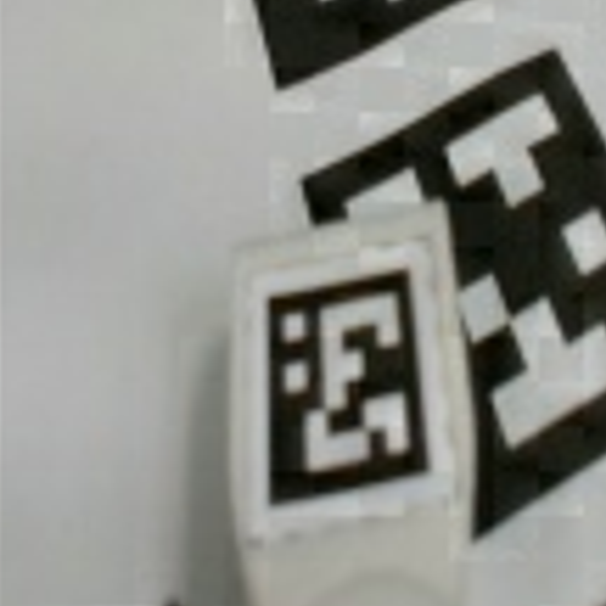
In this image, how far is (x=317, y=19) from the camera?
6.52 inches

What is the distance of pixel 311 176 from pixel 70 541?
0.050 meters

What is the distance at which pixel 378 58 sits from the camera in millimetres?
159

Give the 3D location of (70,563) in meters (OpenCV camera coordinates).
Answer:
(-0.031, 0.020, 0.122)

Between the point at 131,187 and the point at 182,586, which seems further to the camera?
the point at 131,187

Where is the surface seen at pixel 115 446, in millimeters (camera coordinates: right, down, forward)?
(-27, 11, 130)

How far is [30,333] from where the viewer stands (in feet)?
0.461

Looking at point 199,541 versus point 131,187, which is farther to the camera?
point 131,187

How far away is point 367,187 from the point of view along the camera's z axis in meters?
0.145

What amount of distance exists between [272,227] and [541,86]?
49mm

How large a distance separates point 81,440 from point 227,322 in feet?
0.076

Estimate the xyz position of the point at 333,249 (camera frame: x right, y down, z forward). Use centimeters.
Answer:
(0.4, -0.4, 10.7)

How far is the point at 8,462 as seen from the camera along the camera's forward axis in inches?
5.15

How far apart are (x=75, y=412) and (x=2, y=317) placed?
19 mm

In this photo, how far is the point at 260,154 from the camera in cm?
15.2

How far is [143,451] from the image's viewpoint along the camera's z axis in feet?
0.422

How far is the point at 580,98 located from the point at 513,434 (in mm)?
44

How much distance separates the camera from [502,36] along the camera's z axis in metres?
0.157

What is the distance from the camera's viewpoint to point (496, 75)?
0.153 meters

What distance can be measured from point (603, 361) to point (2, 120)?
0.107m
